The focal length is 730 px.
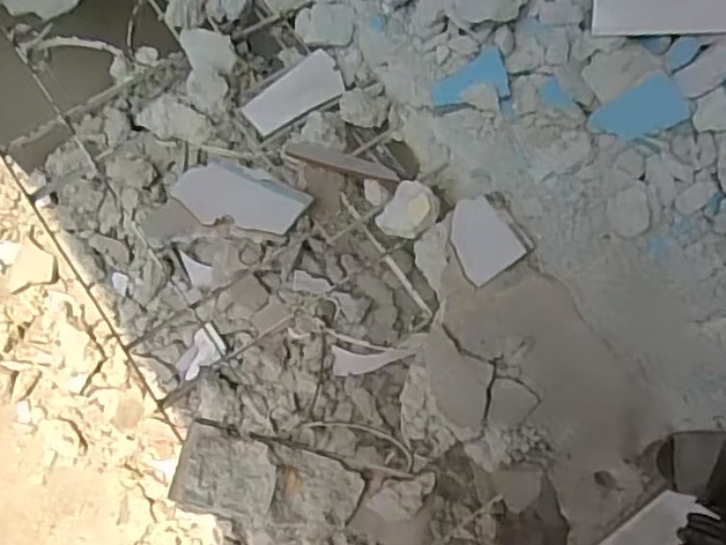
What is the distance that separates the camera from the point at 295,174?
0.987m

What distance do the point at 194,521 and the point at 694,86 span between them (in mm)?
1088

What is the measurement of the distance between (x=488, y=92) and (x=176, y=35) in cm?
46.2

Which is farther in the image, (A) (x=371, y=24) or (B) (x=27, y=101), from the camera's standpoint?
(B) (x=27, y=101)

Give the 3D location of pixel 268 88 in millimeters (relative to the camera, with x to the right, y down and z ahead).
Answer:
(-134, -263, 1045)

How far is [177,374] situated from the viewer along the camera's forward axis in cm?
139.1

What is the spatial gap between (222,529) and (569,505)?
72.0 cm

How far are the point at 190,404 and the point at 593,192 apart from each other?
0.835 m

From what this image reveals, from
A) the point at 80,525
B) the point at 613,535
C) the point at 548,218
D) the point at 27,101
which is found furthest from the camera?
the point at 80,525

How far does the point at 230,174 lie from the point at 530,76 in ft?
1.336

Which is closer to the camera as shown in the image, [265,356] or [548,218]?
[548,218]

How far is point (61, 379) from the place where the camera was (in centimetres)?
145.1

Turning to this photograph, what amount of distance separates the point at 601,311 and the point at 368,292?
54.6cm

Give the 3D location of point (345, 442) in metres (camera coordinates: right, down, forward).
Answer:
(-0.032, 0.300, 1.289)

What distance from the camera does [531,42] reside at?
95.0 cm

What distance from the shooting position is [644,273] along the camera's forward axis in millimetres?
912

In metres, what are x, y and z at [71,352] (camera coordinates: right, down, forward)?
(-0.579, 0.159, 1.454)

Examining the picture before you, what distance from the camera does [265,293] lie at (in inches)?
53.33

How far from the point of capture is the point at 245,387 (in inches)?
53.25

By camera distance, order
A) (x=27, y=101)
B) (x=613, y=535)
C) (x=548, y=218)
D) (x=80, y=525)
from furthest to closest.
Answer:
(x=80, y=525) > (x=27, y=101) > (x=548, y=218) > (x=613, y=535)

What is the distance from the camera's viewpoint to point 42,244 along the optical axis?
1.533 metres

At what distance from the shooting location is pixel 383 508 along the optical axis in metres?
0.846

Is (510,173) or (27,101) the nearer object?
(510,173)
